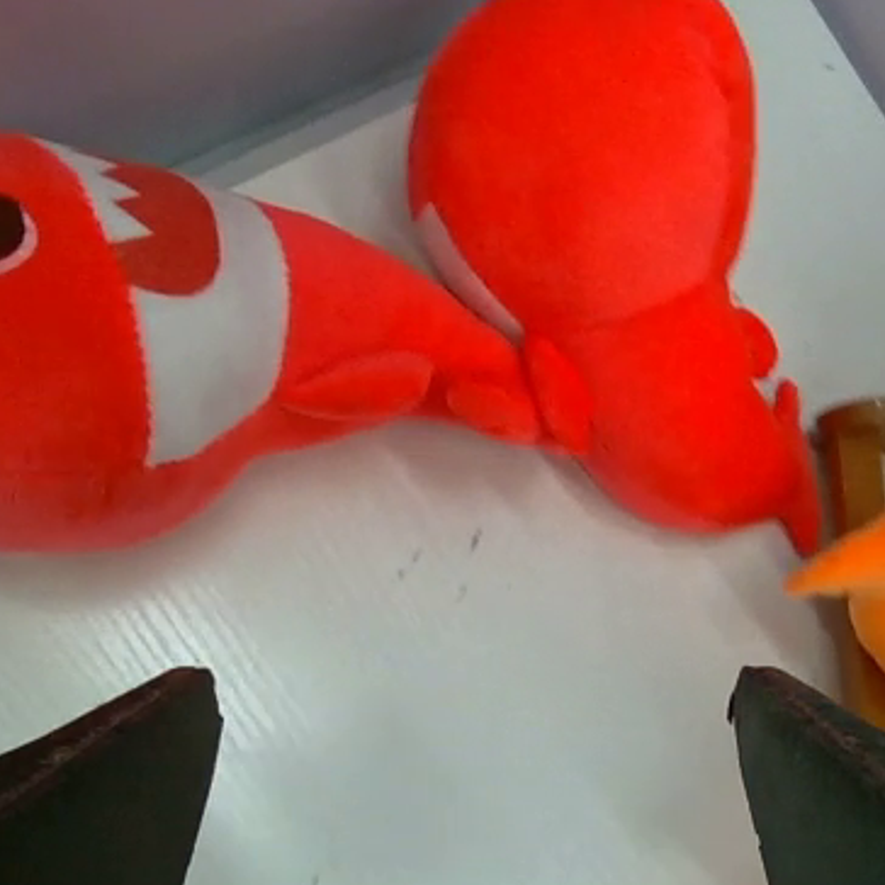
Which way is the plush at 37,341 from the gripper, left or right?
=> From what I can see, left.
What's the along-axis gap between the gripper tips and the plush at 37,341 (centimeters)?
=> About 8.9 centimetres.
